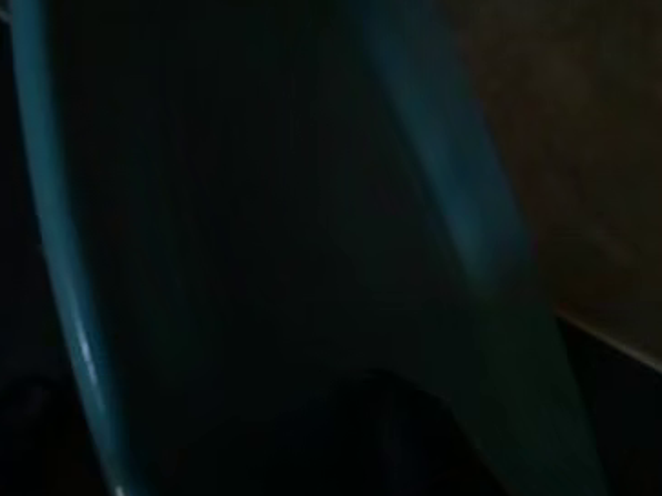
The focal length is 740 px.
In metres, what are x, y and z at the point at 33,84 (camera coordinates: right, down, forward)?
(-0.028, -0.015, 0.068)

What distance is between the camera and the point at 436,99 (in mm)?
200

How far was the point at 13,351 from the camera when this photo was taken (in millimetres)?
596

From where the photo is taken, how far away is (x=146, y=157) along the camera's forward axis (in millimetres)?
84

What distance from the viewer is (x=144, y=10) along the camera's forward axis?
92mm

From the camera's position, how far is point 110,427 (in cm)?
6.3

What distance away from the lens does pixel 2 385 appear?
0.588 m

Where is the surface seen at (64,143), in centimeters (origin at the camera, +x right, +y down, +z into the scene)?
(-2.5, -1.0, 6.7)

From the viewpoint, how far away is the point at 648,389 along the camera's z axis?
0.573m

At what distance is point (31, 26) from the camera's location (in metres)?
0.069

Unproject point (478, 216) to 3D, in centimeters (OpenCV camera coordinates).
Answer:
(4.0, -0.8, 20.8)

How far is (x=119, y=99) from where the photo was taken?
0.081 m
